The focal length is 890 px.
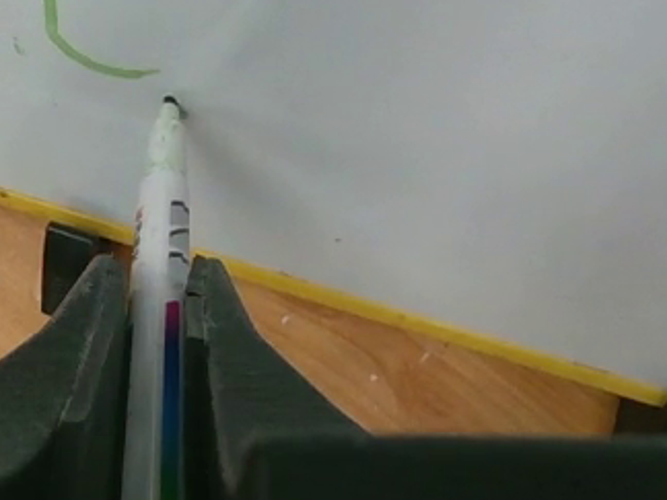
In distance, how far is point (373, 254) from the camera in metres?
0.218

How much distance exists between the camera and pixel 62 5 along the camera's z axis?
0.181 meters

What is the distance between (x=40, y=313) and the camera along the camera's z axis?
0.814ft

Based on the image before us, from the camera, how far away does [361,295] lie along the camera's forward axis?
0.229 meters

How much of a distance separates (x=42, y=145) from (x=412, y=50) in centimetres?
9.5

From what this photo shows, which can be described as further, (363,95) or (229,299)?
(363,95)

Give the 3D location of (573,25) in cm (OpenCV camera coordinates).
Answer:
(4.3, -4.2, 16.7)

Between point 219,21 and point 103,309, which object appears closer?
point 103,309

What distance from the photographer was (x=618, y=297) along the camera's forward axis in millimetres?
214

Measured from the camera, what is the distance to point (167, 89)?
193 mm

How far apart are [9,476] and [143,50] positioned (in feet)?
0.516

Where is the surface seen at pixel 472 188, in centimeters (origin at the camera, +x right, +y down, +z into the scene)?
(2.9, -1.4, 19.8)

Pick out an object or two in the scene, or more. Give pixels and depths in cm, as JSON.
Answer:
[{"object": "white marker", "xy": [163, 212], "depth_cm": 15.8}]

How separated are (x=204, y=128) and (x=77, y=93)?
31 millimetres

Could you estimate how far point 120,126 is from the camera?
20.3 cm

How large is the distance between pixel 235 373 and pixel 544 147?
0.368 feet

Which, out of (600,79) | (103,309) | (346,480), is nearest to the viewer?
(346,480)

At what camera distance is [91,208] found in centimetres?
22.4
